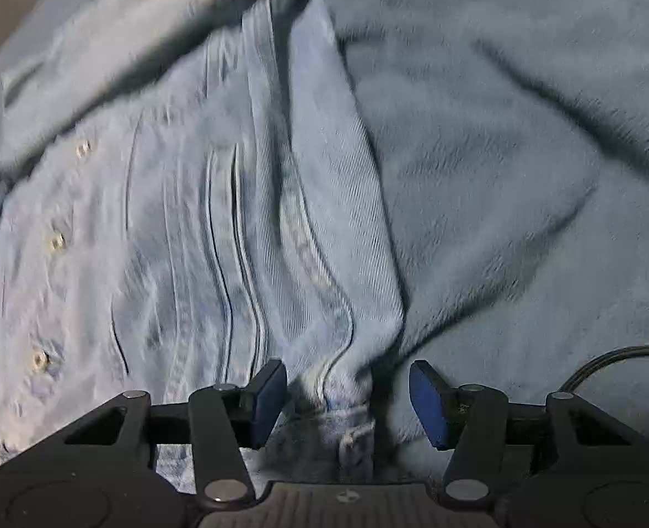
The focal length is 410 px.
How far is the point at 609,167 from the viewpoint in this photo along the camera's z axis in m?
0.158

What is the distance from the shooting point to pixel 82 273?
26.4cm

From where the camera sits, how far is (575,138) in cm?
16.9

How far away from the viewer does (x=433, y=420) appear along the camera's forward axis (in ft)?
0.326

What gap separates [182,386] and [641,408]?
22.4 cm

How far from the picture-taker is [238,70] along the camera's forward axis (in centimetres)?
25.2

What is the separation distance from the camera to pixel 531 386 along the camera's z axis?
0.154 meters

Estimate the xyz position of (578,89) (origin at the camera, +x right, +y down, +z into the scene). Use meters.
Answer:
(0.121, -0.086, 0.161)

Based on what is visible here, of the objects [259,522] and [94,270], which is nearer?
[259,522]

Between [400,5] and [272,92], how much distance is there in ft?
0.348

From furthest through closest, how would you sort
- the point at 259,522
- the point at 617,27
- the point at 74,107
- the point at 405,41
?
the point at 74,107, the point at 405,41, the point at 617,27, the point at 259,522

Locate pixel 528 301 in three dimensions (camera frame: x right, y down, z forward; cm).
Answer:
(8.9, 1.6, 16.6)

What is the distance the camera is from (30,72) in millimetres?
421

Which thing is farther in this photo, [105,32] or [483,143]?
[105,32]

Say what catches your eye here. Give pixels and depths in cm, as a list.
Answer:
- denim jacket (189, 217): 22.4 cm
- blue blanket (537, 135): 17.8 cm

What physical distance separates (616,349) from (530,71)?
143 mm

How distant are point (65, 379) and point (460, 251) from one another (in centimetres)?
26.7

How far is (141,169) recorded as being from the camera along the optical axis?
265 millimetres
